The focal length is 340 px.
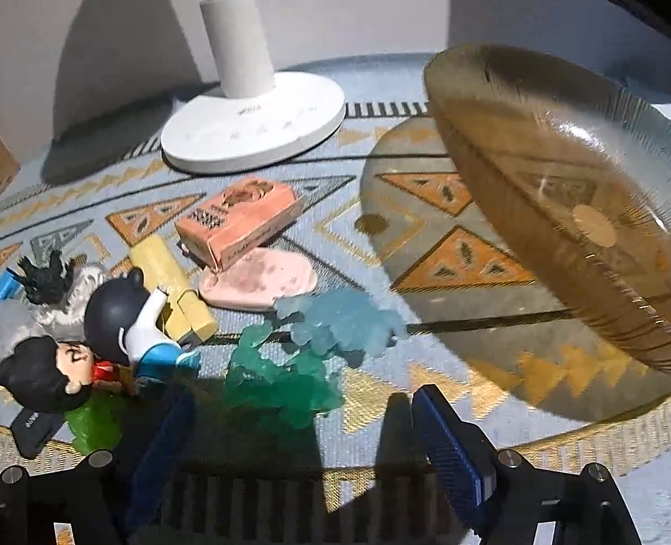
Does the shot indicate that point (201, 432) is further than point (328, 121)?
No

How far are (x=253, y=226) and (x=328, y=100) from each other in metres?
0.150

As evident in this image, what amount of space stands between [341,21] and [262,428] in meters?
0.352

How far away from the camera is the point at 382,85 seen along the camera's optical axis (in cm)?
29.1

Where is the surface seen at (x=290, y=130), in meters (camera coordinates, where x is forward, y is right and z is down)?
(0.220, -0.029, -0.099)

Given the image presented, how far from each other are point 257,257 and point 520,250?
0.385ft

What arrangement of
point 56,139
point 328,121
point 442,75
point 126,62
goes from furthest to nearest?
1. point 56,139
2. point 126,62
3. point 328,121
4. point 442,75

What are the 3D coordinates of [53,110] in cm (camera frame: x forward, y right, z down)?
(28.8, -35.3, -22.4)

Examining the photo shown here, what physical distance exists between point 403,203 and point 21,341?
20.4cm

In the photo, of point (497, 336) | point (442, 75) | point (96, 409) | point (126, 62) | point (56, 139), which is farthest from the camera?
point (56, 139)

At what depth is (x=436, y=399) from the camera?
9.6cm

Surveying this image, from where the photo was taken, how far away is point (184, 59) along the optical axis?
11.35 inches

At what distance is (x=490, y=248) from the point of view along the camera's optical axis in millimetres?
171

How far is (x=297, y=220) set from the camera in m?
0.190

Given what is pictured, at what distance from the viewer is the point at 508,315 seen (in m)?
0.147

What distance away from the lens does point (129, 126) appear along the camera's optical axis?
0.302m

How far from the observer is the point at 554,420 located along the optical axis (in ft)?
0.376

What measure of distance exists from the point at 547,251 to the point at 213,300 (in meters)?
0.139

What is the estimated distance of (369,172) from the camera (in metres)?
0.212

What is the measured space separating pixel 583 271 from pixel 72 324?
9.02 inches

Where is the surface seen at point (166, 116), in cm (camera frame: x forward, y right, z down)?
(30.1, -17.3, -17.1)

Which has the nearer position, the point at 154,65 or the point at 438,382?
the point at 438,382

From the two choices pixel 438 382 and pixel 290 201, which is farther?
pixel 290 201
